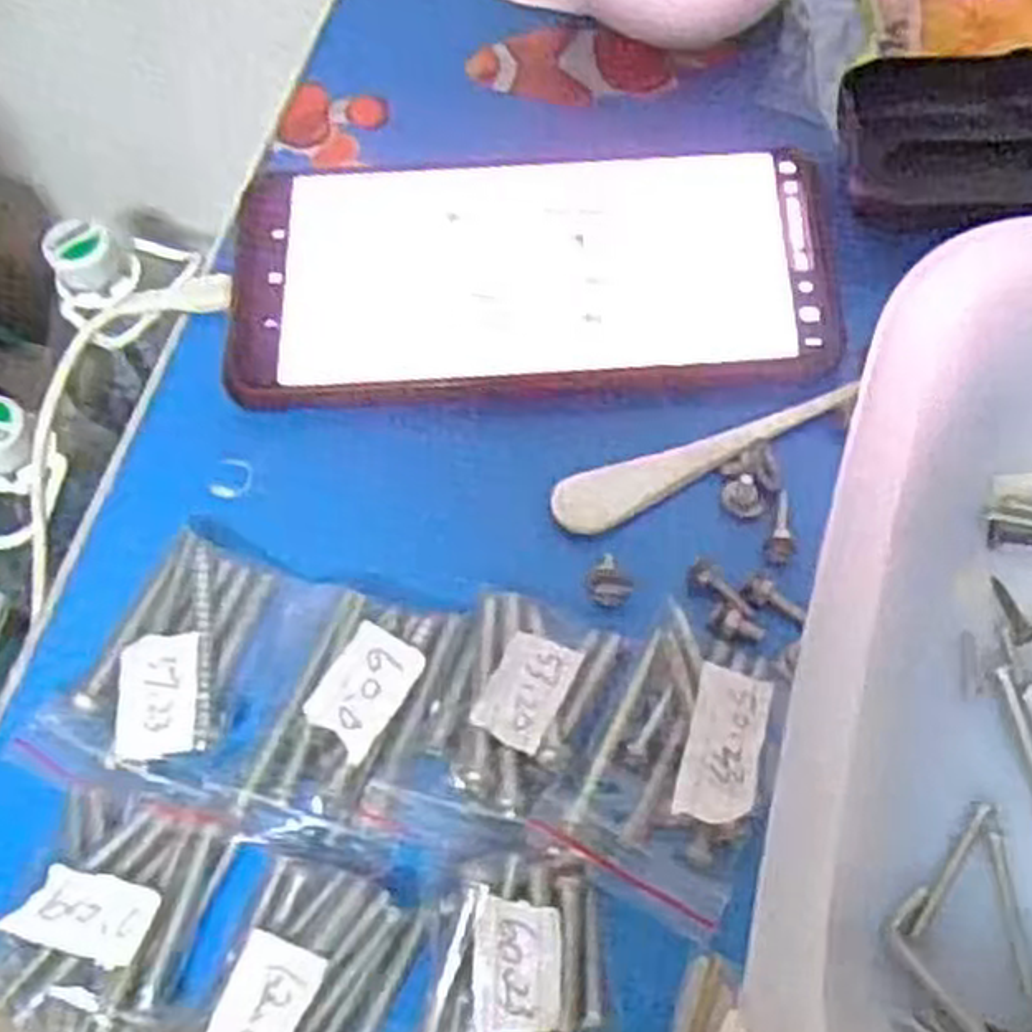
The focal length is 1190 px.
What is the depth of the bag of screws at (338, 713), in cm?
28.2
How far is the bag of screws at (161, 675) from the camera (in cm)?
28.1
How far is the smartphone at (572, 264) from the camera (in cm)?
33.4
